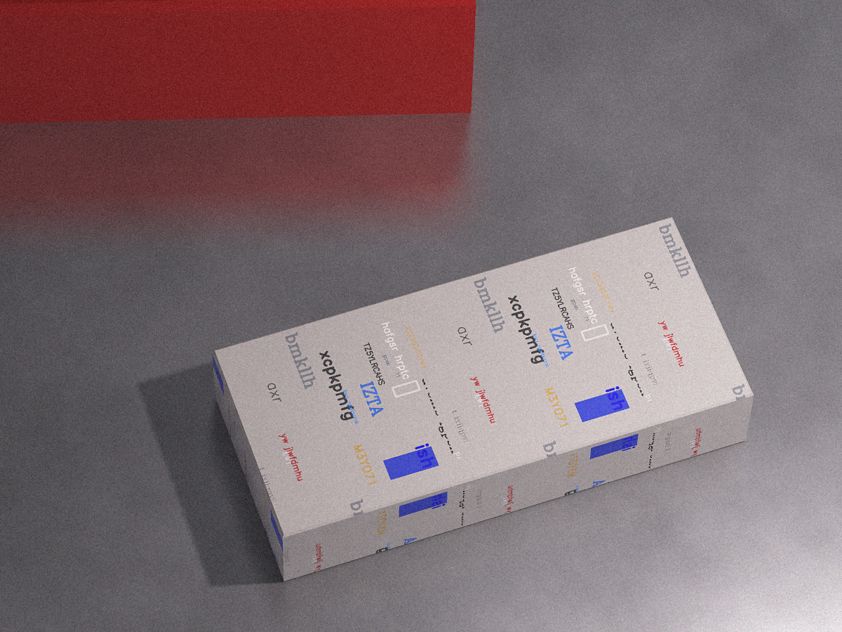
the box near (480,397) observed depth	4.7 feet.
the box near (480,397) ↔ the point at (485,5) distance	0.7 feet.
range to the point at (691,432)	4.8 feet.
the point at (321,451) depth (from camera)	4.7 feet.
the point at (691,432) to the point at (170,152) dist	0.8 feet.
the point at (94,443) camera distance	4.8 feet.
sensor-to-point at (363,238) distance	5.0 feet.
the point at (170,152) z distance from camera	5.1 feet.
